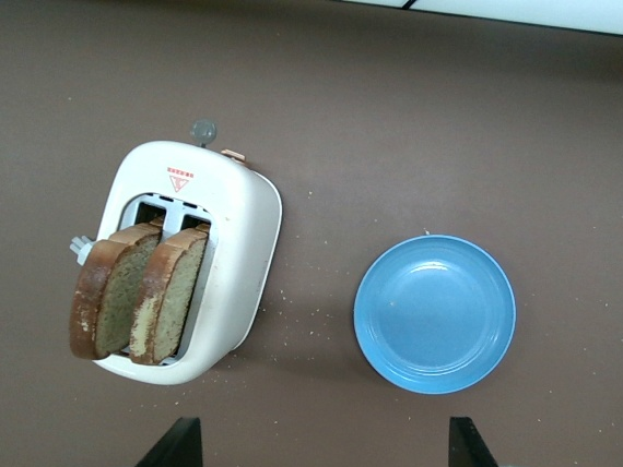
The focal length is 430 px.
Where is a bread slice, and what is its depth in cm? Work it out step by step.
Location: (171, 272)
Edges: (146, 363), (182, 230)
Size in pixels = sqrt((182 - 146)^2 + (363 - 230)^2) = 138 px
Real size: about 10.7 cm
Depth = focal length * real size / size in pixels = 430 * 10.7 / 138 = 33.3 cm
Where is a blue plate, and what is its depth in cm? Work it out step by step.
Location: (435, 300)
Edges: (354, 314), (515, 314)
Size in pixels = 515 - 354 = 161 px
Real size: about 19.7 cm
Depth = focal length * real size / size in pixels = 430 * 19.7 / 161 = 52.6 cm
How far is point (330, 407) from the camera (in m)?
0.548
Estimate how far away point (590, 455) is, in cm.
55.7
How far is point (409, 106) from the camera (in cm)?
52.5
